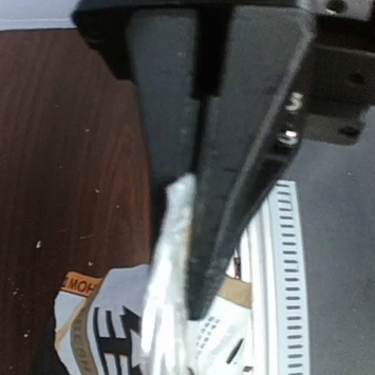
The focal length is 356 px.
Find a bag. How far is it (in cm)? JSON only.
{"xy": [169, 252], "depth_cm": 8.4}
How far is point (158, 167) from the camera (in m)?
0.09
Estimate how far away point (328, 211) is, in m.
0.43
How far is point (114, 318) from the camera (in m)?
0.17
